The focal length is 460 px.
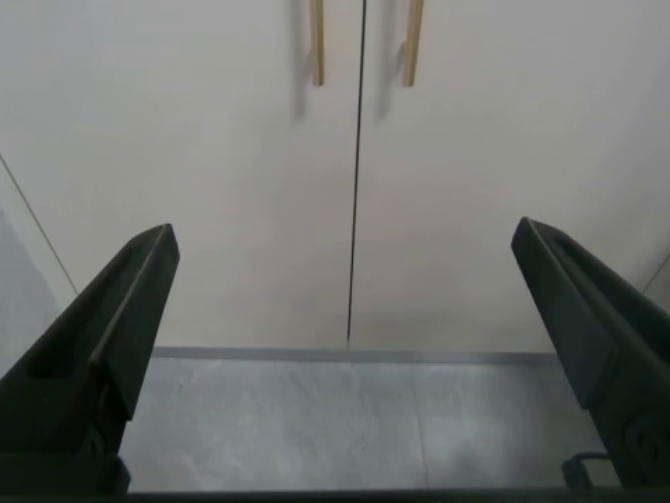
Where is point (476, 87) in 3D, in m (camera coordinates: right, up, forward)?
(0.139, 0.162, 0.457)

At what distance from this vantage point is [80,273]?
0.63 m

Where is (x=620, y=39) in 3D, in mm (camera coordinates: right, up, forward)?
(261, 194, 429)

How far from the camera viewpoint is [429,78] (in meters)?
0.45

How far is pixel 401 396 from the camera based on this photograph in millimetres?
848

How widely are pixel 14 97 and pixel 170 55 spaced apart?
17.9 cm

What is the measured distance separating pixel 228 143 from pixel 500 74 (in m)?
0.29

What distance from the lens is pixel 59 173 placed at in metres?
0.52

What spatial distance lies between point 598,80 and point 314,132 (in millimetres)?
283

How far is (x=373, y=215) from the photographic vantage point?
57.4 cm

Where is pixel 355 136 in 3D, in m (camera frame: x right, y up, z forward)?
(0.021, 0.124, 0.494)

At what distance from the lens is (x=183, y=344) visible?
75.4cm

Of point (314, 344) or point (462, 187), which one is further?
point (314, 344)

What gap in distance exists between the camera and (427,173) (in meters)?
0.53

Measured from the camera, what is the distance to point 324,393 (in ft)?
2.79

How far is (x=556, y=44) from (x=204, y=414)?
759 mm

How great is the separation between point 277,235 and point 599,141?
1.261ft

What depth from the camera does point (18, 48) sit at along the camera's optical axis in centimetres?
42.1

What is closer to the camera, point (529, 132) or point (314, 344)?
point (529, 132)

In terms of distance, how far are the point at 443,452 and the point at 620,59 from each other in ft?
2.04

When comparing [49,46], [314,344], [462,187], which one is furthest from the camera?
[314,344]

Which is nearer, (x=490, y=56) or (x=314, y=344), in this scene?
(x=490, y=56)

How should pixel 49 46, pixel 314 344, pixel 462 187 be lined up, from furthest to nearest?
1. pixel 314 344
2. pixel 462 187
3. pixel 49 46
